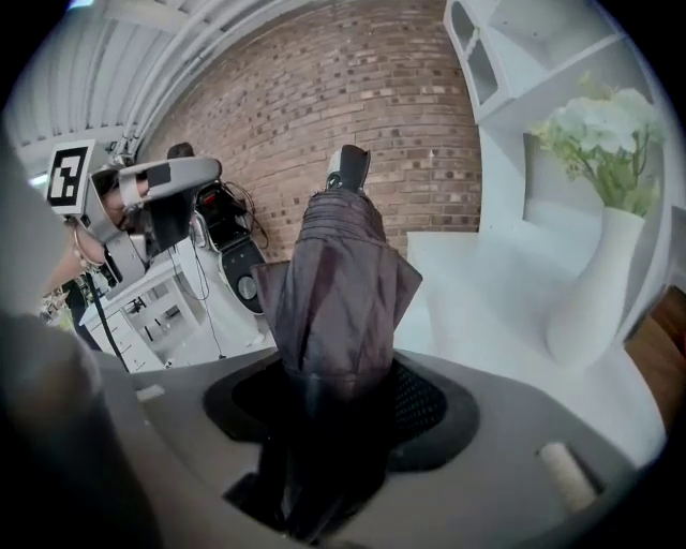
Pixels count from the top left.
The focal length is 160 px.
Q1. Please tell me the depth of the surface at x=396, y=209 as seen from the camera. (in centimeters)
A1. 80.4

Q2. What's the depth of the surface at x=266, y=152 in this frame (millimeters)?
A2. 841

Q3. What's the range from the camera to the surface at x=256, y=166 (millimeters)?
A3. 901

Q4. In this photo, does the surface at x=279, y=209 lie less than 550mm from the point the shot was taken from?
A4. no

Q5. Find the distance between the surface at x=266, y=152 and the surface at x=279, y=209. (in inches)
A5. 15.0

